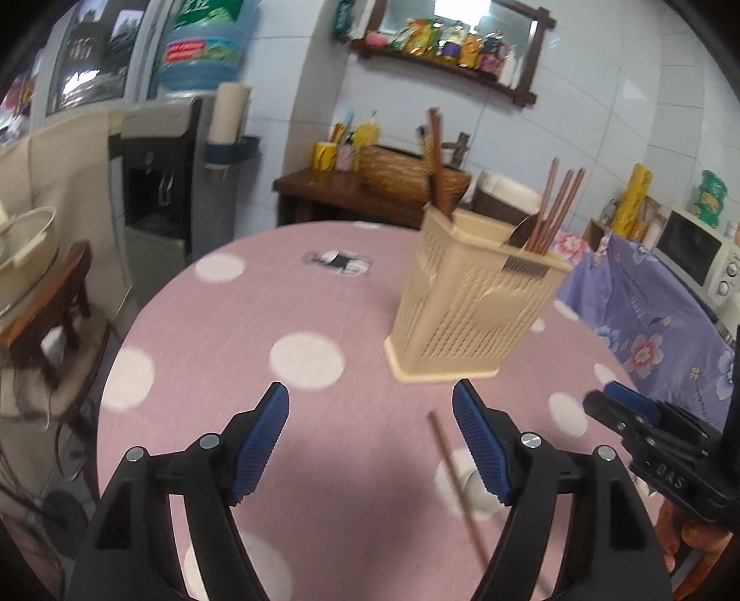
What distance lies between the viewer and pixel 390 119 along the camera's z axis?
980 mm

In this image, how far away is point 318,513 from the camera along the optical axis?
0.155m

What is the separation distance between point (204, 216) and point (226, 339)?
657mm

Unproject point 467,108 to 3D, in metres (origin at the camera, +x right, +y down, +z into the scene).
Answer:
(0.394, -0.826, 0.896)

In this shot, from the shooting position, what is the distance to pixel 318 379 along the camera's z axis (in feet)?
0.820

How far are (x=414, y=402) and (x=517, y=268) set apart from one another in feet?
0.495

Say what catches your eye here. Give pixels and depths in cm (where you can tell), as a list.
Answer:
- cream perforated utensil holder (472, 301): 21.7 cm
- pot (28, 259)
- water dispenser (162, 176)
- wooden sink stand (370, 185): 82.3 cm
- round table (278, 296): 32.9 cm

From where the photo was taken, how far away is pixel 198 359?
0.745 ft

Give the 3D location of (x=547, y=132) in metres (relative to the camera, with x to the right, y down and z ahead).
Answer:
(0.762, -0.766, 0.865)

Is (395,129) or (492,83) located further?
(395,129)

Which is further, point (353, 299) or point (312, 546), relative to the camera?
point (353, 299)

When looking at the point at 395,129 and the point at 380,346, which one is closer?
the point at 380,346

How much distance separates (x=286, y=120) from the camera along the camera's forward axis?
0.697m

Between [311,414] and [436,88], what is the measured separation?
122.1 cm

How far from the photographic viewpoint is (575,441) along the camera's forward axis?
0.796 feet

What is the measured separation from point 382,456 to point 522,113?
130.1cm

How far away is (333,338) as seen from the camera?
0.297 meters

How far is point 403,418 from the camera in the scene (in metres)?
0.238
